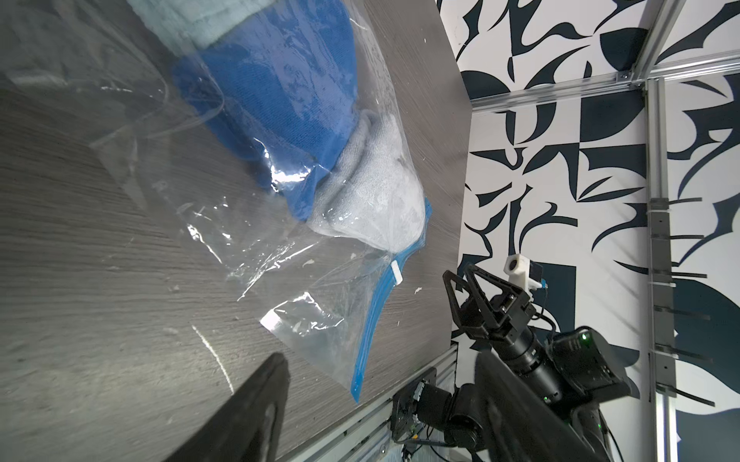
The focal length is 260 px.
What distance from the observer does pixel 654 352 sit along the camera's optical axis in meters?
0.563

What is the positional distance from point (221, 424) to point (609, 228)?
870 millimetres

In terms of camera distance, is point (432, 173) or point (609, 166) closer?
point (432, 173)

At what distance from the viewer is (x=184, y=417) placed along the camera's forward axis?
0.179m

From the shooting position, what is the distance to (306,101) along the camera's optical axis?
0.620 ft

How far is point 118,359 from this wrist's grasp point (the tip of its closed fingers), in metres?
0.161

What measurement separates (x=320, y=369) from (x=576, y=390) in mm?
323

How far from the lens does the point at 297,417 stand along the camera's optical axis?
0.266m

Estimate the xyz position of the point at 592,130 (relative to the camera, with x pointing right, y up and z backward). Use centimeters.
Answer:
(60.1, 24.1, -72.1)

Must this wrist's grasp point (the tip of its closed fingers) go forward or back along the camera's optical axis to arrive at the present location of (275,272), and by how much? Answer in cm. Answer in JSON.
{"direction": "forward", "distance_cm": 14.3}

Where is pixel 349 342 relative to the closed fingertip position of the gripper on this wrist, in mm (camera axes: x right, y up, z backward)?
(-35, -96, -241)

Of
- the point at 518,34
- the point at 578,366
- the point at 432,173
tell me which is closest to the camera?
the point at 578,366

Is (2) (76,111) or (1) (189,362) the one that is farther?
(1) (189,362)

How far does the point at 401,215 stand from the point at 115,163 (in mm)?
252

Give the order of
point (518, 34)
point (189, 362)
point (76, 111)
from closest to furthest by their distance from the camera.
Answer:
point (76, 111) < point (189, 362) < point (518, 34)

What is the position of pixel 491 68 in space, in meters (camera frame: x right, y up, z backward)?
(0.331, 0.416, -0.745)

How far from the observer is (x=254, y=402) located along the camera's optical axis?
72 millimetres

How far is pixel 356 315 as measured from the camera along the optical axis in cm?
34.7

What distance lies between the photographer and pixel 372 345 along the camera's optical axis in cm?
38.5

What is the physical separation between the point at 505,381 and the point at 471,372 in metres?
0.795

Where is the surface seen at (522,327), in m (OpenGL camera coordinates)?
(0.188, -0.127, -0.333)

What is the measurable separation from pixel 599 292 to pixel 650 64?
534mm

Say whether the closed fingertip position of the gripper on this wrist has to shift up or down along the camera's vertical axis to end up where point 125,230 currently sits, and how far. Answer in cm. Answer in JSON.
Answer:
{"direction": "up", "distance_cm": 4.6}

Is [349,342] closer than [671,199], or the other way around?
[349,342]

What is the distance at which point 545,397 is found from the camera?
1.131ft

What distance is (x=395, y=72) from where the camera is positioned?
41.4 centimetres

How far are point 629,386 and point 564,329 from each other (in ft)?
1.380
